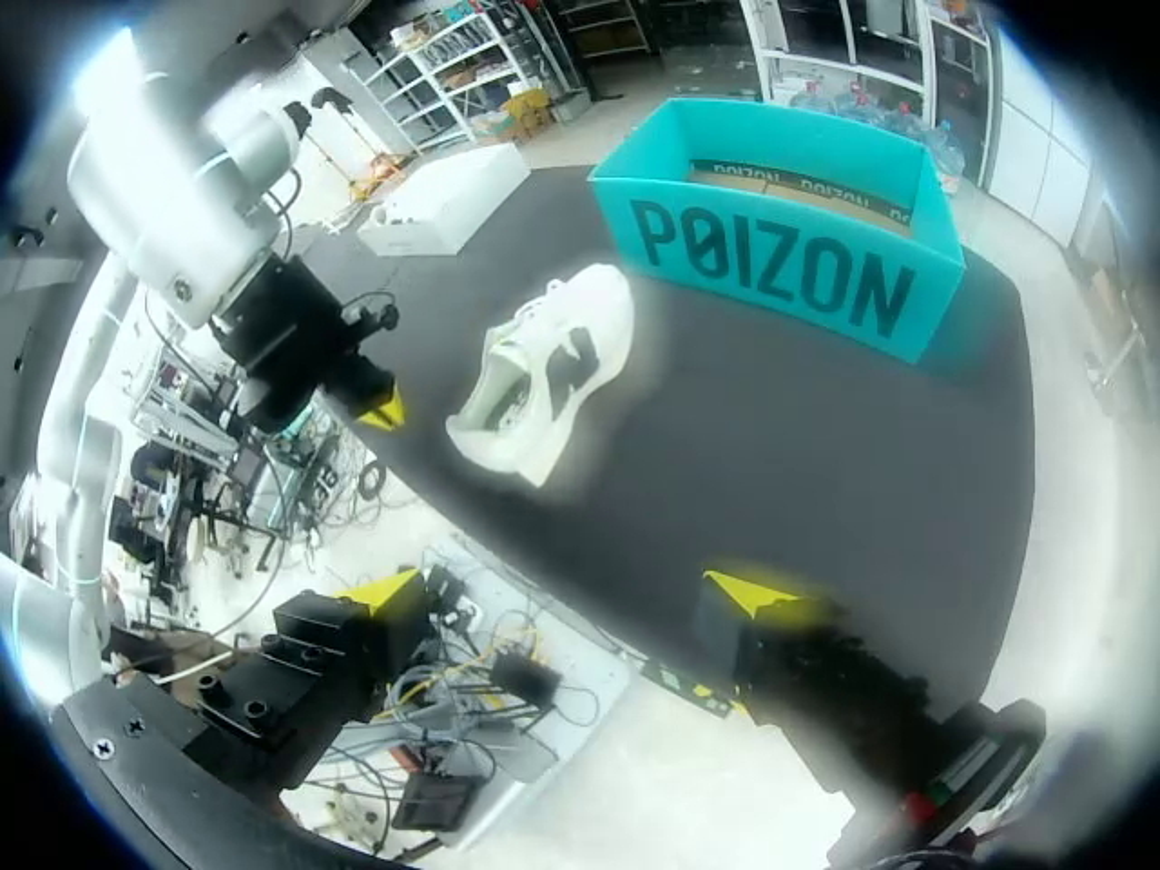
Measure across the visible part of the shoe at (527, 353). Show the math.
Real size ≈ 12.7 cm
Endpoints: (491, 328), (588, 395)
Size in pixels = √((588 − 491)² + (395 − 328)²) = 118 px
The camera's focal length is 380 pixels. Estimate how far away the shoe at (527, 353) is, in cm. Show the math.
Depth = focal length × real size ÷ size in pixels = 380 × 12.7 ÷ 118 = 40.9 cm
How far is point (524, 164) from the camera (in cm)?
71.4
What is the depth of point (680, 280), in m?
0.441
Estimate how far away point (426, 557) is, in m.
1.219
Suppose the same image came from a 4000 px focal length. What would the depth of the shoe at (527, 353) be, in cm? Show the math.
Depth = focal length × real size ÷ size in pixels = 4000 × 12.7 ÷ 118 = 430.5 cm
